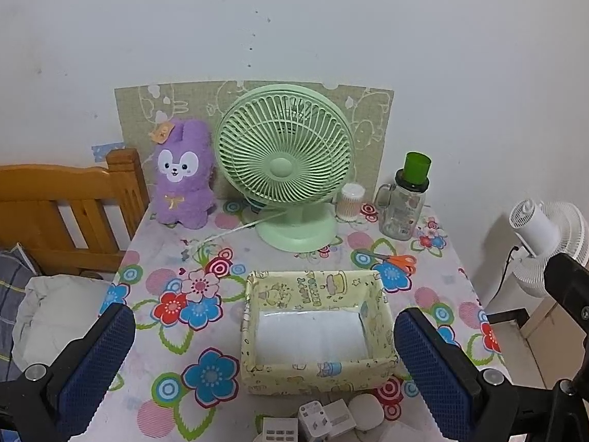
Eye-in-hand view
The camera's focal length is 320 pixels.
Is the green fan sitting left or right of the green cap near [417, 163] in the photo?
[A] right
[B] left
[B]
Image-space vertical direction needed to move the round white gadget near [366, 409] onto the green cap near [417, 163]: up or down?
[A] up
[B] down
[A]
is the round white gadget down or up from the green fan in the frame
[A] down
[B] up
[A]
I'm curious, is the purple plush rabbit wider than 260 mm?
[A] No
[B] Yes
[A]
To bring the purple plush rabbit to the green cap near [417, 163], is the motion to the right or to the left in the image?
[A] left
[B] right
[B]
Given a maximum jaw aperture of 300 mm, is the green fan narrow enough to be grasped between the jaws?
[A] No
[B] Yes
[B]
